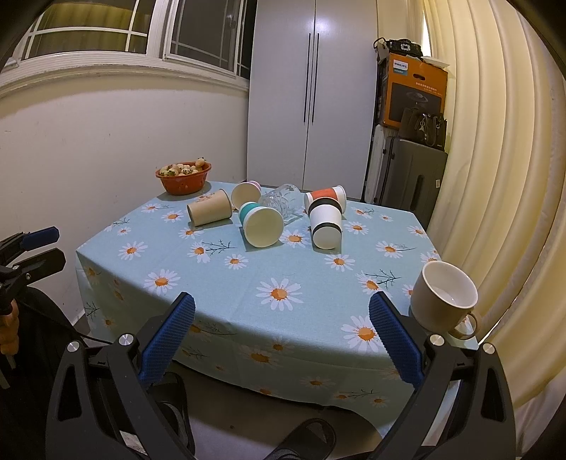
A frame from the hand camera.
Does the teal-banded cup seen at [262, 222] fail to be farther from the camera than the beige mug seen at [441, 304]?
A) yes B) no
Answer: B) no
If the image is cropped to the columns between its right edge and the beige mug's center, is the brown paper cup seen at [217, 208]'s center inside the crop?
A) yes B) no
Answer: B) no
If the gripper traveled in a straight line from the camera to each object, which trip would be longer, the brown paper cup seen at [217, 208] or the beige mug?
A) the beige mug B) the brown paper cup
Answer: B) the brown paper cup
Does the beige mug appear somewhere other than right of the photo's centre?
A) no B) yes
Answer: A) no
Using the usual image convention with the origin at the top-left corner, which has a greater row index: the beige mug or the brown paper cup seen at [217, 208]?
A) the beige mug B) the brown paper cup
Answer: A) the beige mug
